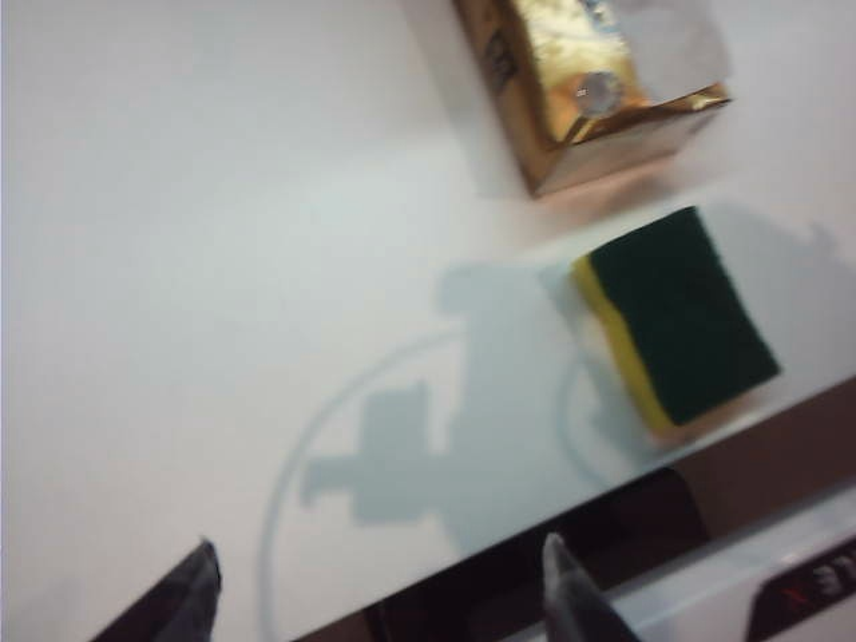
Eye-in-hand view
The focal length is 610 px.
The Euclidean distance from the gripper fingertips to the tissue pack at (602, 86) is 26.8cm.
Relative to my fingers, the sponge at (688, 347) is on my right.
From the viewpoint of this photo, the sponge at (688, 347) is 31.6cm away.
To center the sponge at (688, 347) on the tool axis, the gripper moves 13.6cm right and 8.5cm down.
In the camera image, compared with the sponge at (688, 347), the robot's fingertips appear lower.
